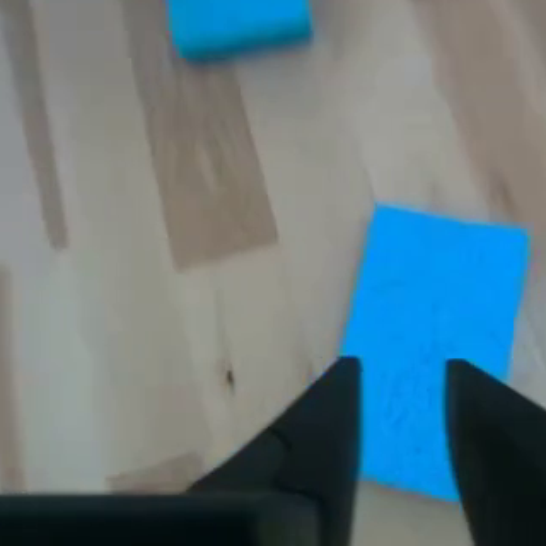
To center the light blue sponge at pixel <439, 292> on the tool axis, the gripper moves 25 millimetres right and 22 millimetres down.
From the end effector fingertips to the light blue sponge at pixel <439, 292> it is 111 millimetres.
